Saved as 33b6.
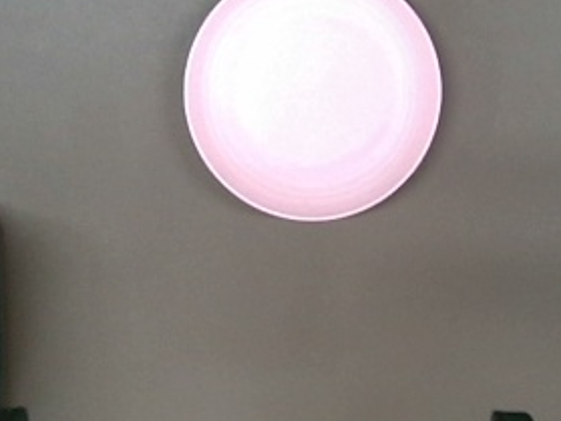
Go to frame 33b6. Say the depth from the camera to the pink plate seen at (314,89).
24.6 inches.
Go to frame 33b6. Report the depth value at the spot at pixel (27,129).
25.7 inches.
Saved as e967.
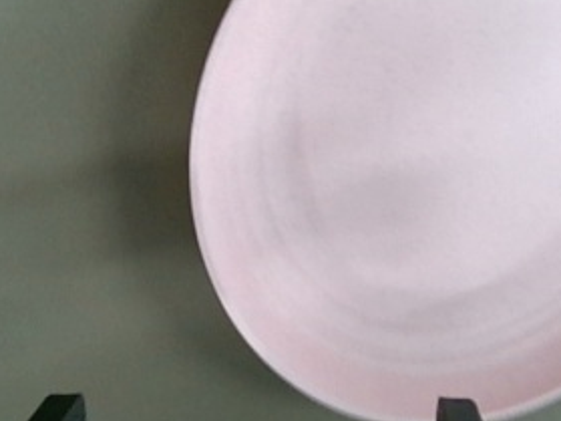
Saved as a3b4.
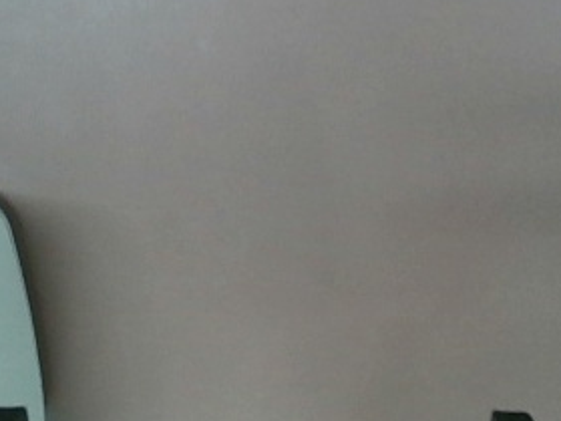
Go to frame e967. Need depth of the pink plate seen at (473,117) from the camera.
10.7 inches.
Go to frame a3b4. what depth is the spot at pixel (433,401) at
27.8 inches.
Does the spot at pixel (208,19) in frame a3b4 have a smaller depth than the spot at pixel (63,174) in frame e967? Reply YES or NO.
NO.
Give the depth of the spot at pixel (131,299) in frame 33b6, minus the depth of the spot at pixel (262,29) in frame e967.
17.5 inches.
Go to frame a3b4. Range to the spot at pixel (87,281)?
27.5 inches.
